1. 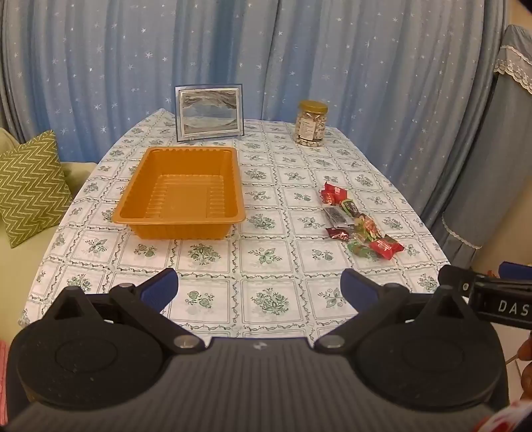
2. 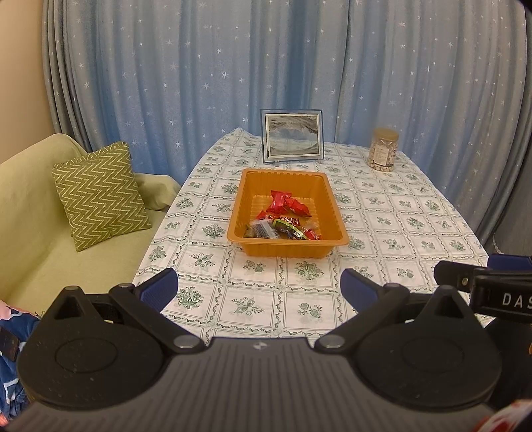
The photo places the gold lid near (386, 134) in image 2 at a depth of 28.8 in.
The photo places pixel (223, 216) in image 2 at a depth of 22.2 in.
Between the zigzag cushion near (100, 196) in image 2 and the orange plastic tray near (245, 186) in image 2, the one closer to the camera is the orange plastic tray.
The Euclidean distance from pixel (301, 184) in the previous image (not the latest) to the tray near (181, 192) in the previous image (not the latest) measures 11.0 in.
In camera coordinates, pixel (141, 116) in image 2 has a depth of 42.0 in.
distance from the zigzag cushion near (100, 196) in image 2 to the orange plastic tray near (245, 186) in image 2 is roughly 27.1 in
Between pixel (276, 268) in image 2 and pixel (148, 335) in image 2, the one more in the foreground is pixel (148, 335) in image 2.
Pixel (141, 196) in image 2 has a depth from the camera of 42.3 in.
